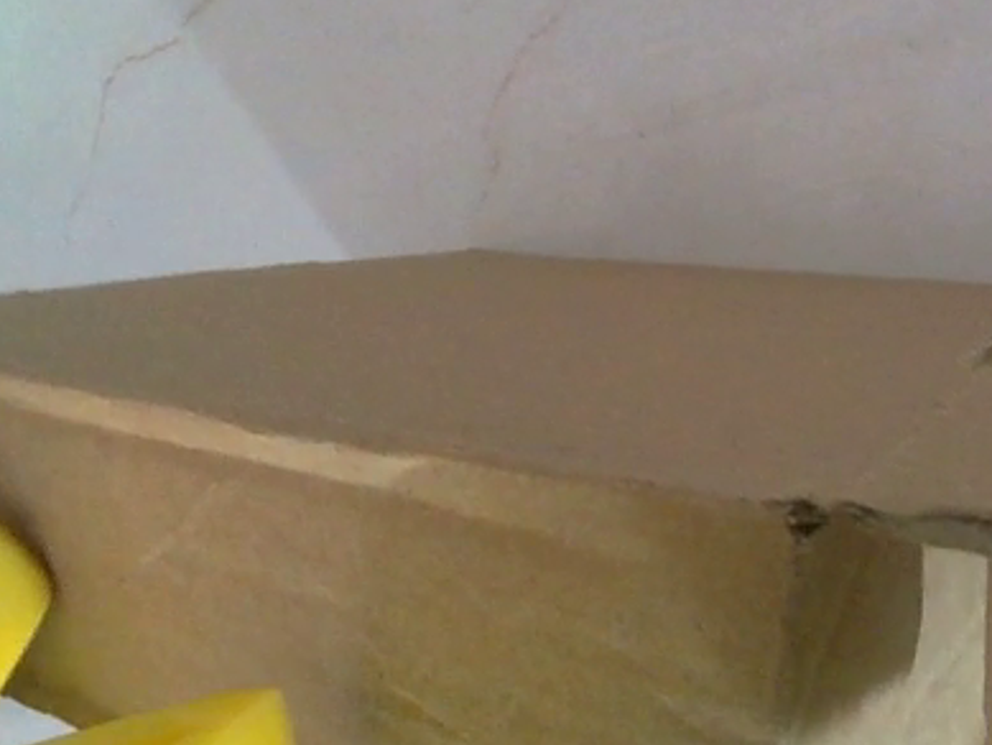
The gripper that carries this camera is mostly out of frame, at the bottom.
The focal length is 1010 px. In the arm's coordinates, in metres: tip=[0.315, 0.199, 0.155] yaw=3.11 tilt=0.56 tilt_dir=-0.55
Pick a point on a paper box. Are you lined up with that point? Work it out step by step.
Paper box: at (562, 537)
Spot straight below the gripper: (647, 741)
Gap right in the picture ≈ -0.001 m
Gap up in the picture ≈ 0.025 m
Picture right, in the arm's axes = (cos(yaw), sin(yaw)) = (cos(3.11), sin(3.11)) = (-1.000, 0.032)
Picture up, in the arm's axes = (-sin(yaw), cos(yaw)) = (-0.032, -1.000)
Move = gap right × picture right + gap up × picture up = -0.001 × (-1.000, 0.032) + 0.025 × (-0.032, -1.000) = (0.000, -0.025) m
New position = tip + move = (0.315, 0.199) + (0.000, -0.025) = (0.315, 0.174) m
Distance to move = √(0.000² + (-0.025)²) = 0.025 m
Lined up (within 0.02 m)? 0.025 ≥ 0.02, so no
